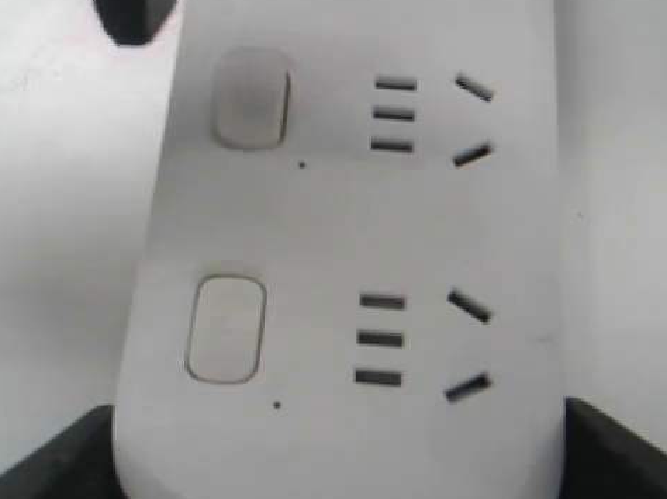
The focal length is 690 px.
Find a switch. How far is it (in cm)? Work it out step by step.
Position in the image: (228, 314)
Edge pixels: (219, 383), (233, 277)
Apparent size = √((233 − 219)² + (383 − 277)²) = 107 px
Real size ≈ 1.6 cm
Depth = focal length × real size / apparent size = 690 × 1.6 / 107 = 10.3 cm
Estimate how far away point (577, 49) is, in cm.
16.4
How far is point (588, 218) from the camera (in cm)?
15.0
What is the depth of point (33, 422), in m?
0.131
